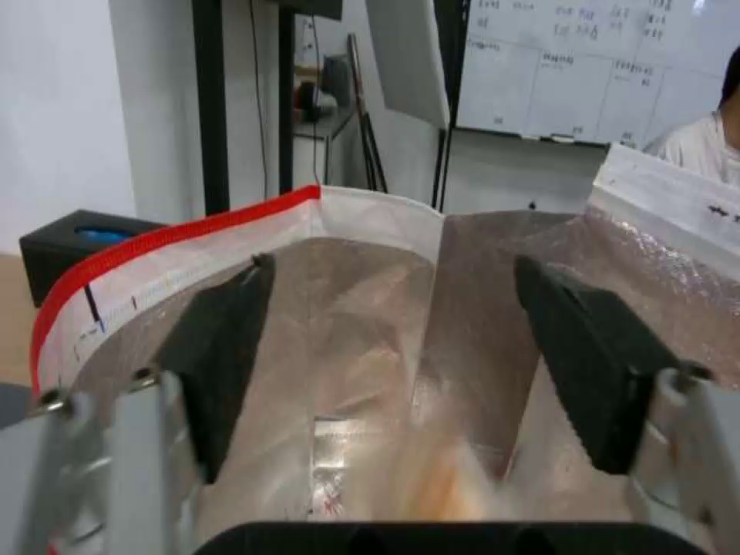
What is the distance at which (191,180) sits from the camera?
0.855 m

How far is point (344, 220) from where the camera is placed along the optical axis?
27.9 centimetres

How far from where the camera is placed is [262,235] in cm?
25.0

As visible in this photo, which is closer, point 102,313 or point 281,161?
point 102,313

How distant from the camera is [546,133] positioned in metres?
2.348

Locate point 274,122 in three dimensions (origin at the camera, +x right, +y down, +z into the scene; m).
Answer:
(-0.330, -0.392, 1.272)

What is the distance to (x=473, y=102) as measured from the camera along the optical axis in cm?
234.2

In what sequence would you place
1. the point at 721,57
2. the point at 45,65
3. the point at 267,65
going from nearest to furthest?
the point at 45,65 → the point at 267,65 → the point at 721,57

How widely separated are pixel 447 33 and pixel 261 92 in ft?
2.594

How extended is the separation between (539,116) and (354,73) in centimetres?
118.5

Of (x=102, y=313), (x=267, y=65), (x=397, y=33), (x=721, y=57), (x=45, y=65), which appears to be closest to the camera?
(x=102, y=313)

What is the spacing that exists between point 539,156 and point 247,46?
6.970ft

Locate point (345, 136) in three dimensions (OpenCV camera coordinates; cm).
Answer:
(-17.6, -70.8, 253.2)

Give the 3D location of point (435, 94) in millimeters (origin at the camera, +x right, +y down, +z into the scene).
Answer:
(250, -530, 1458)

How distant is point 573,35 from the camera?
2188mm

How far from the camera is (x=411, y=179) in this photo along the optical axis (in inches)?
105.27

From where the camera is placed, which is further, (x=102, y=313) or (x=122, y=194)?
(x=122, y=194)

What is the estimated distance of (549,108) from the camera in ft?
7.607

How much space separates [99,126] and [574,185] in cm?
272.7

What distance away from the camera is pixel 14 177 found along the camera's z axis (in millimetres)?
685

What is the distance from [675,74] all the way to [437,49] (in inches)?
71.06

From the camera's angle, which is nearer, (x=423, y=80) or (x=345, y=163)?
(x=423, y=80)

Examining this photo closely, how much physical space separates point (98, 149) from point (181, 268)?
1.971ft
